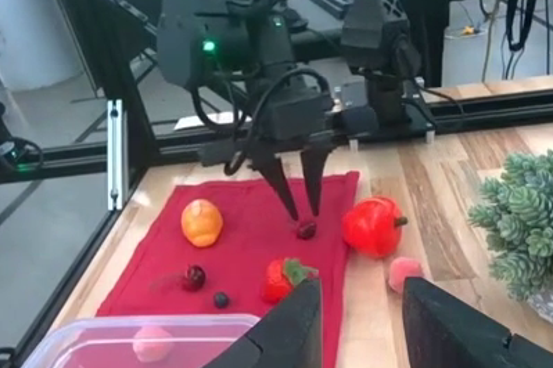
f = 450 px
end effector tip to the wrinkled dark red fruit at (308, 227) distance (m) ... 0.37
the small dark berry at (222, 299) camera distance (m) ... 0.41
L/R offset to the strawberry at (286, 271) (m) ... 0.04 left
